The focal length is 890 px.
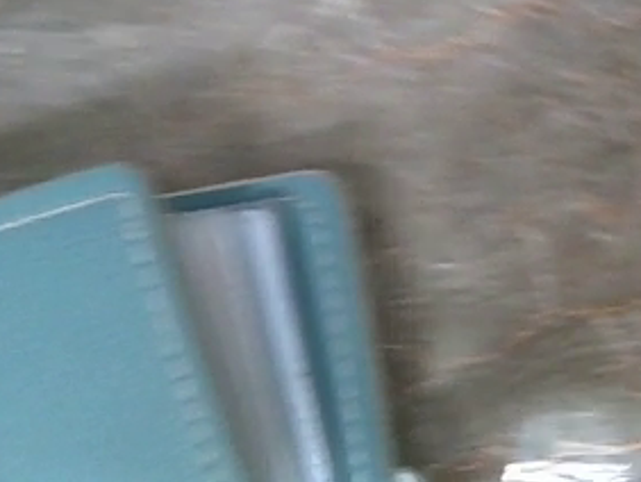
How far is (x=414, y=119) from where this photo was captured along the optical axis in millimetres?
119

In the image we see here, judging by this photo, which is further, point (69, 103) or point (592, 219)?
point (69, 103)

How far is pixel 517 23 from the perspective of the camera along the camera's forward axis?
0.368ft

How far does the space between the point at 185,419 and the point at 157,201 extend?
0.028m

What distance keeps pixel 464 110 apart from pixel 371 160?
0.048 ft

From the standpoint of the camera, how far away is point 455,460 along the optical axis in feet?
0.419

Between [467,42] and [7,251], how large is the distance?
0.066 meters

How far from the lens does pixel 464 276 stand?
4.79 inches

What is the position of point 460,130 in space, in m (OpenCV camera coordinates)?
(0.019, -0.015, 0.118)

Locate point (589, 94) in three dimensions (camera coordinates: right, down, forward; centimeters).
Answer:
(3.5, -1.9, 11.1)

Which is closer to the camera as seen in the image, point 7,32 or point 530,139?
point 530,139

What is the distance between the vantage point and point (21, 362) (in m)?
0.124

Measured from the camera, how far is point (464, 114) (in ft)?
0.384

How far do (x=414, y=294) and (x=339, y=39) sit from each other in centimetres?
3.7

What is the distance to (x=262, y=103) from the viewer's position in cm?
12.6

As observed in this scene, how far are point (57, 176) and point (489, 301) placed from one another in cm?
6.8

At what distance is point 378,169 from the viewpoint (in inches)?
4.82

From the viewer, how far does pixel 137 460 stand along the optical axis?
0.392ft

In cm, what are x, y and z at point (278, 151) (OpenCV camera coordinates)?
(-0.6, -1.3, 12.7)

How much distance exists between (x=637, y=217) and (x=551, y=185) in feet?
0.039
